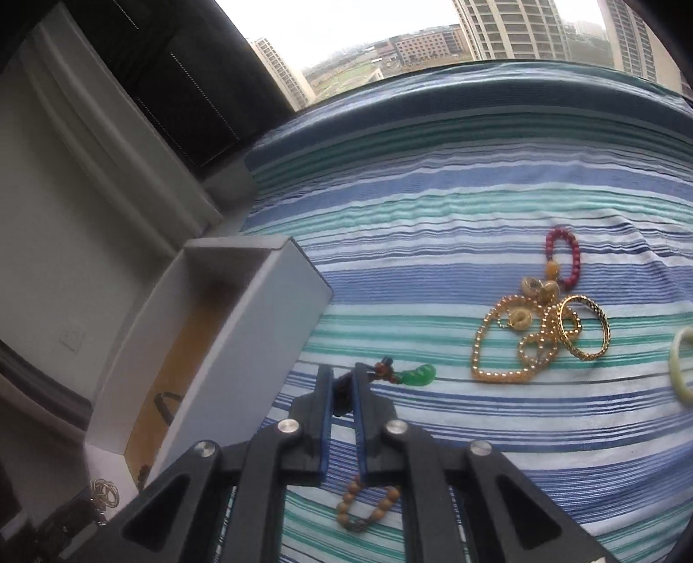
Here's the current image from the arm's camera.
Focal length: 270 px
Looking through the camera, the surface at [535, 302] is about 21.4 centimetres away.
Looking through the camera, the surface at [406, 351] is about 25.4 centimetres away.
Looking through the camera, the surface at [117, 252] is about 74.6 centimetres away.
Looking through the camera, the surface at [390, 151] is about 51.4 centimetres away.
Looking through the camera, the surface at [551, 182] is about 29.4 centimetres away.
Looking through the camera, the surface at [369, 114] is about 48.1 centimetres away.
